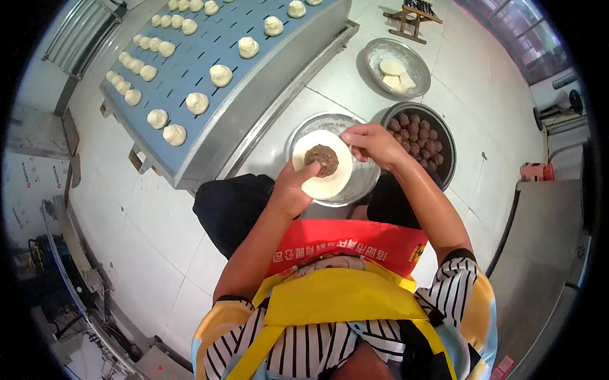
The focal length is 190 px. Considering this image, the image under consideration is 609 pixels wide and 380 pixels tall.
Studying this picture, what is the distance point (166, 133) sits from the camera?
18.18 inches

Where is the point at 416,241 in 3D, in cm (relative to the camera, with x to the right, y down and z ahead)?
(31.5, 14.2, 43.8)

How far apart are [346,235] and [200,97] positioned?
0.573 meters

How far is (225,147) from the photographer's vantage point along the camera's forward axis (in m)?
0.629

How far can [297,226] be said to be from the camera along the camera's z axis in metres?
0.514

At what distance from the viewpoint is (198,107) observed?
489 millimetres

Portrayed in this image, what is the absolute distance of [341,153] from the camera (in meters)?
0.340

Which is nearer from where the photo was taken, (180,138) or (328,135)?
(328,135)

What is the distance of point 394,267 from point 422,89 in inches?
36.77

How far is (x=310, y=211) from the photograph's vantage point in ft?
2.677

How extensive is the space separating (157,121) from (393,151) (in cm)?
67.7

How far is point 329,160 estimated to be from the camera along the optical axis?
12.35 inches

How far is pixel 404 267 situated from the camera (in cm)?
44.0

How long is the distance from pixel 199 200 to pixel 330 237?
356 millimetres

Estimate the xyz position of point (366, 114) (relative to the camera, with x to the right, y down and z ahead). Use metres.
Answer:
(0.324, -0.355, 0.850)

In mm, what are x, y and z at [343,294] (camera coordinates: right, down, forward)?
(63, 151, 239)

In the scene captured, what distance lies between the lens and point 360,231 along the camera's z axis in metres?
0.479

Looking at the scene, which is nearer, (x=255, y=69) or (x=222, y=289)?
(x=222, y=289)

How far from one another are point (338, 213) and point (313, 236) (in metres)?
0.305

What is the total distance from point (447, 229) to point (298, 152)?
31.5 centimetres
